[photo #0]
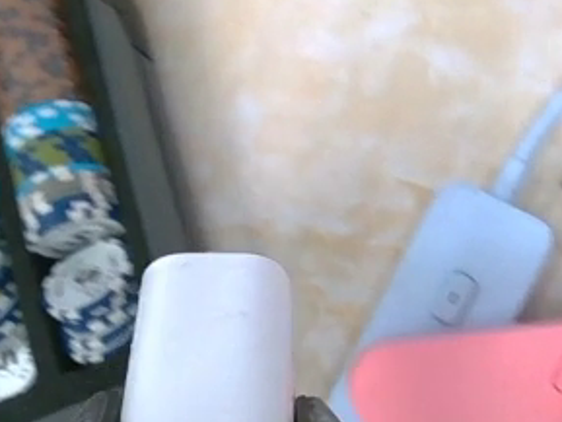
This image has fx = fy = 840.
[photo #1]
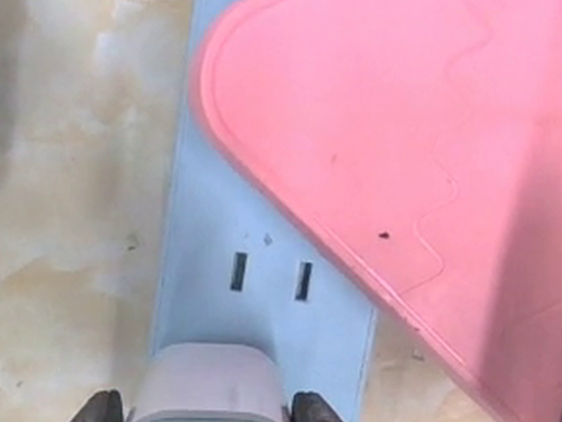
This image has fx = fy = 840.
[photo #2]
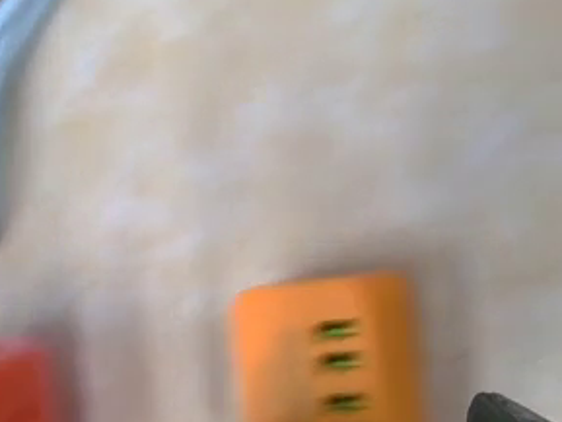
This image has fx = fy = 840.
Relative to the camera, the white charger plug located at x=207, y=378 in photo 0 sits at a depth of 12.4 cm.
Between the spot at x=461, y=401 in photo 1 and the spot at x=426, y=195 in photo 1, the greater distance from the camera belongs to the spot at x=461, y=401 in photo 1.
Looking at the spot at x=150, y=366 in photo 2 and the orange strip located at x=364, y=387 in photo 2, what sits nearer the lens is the orange strip located at x=364, y=387 in photo 2.
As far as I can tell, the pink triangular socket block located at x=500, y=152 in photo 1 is 13.1 cm from the camera.
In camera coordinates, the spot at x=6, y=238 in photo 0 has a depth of 34.2 cm.
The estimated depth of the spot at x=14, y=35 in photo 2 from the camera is 32.5 cm.
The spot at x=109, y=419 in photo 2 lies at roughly 33.0 cm from the camera.
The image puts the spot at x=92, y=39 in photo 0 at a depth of 35.6 cm.
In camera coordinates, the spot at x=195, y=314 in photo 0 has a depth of 13.4 cm.
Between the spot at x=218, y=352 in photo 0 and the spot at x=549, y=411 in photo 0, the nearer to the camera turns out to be the spot at x=218, y=352 in photo 0.
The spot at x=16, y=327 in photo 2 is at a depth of 35.3 cm.
